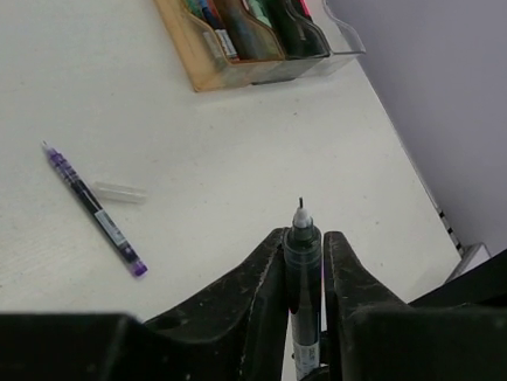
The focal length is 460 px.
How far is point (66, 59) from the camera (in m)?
0.38
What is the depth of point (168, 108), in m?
0.43
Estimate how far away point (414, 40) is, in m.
0.70
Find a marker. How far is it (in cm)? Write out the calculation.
Pixel: (58, 161)
Edges: (45, 143), (142, 273)
Apparent span = sqrt((142 - 45)^2 + (273 - 143)^2) = 162 px
Physical span ≈ 12.2 cm
Depth = focal length * physical span / apparent span = 460 * 12.2 / 162 = 34.6 cm
